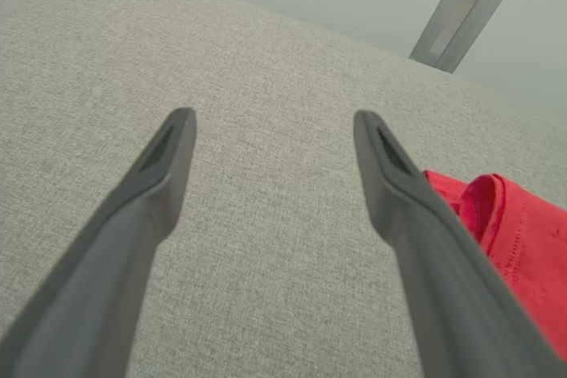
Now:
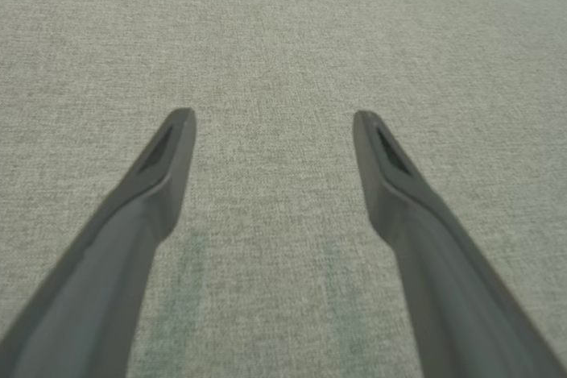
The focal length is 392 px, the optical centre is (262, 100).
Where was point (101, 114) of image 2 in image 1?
[336, 135]
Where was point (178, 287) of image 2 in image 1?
[374, 230]
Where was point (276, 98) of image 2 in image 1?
[429, 160]
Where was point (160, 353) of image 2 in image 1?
[365, 253]
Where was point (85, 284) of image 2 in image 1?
on the gripper
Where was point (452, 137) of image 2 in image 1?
hidden
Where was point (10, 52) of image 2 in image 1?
[288, 86]
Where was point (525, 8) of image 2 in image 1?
out of view
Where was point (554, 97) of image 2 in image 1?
out of view
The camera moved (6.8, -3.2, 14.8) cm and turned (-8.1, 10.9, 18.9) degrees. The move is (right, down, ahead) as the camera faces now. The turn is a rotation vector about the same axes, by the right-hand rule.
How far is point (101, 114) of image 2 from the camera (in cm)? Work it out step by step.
In image 1: (336, 135)
Lens distortion: small
With the camera's turn undone = (336, 135) rotated by (8.1, -10.9, -18.9) degrees = (260, 67)
Shift in x = 260 − 101 = 159 px
Pixels from centre = 260 − 262 = -2 px
Depth = (focal length × move right − pixels from centre × move ahead) ÷ shift = (392 × 6.8 − (-2) × 14.8) ÷ 159 = (2665.6 − (-29.6)) ÷ 159 = 2695.2 ÷ 159 = 17.0 cm
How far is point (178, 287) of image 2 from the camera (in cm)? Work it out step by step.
In image 1: (374, 230)
Lens distortion: small
With the camera's turn undone = (374, 230) rotated by (8.1, -10.9, -18.9) degrees = (320, 140)
Shift in y = 140 − 287 = -147 px
Pixels from centre = 140 − 100 = 40 px
Depth = (focal length × move down − pixels from centre × move ahead) ÷ shift = (392 × (-3.2) − 40 × 14.8) ÷ (-147) = (-1254.4 − 592) ÷ (-147) = -1846.4 ÷ (-147) = 12.6 cm
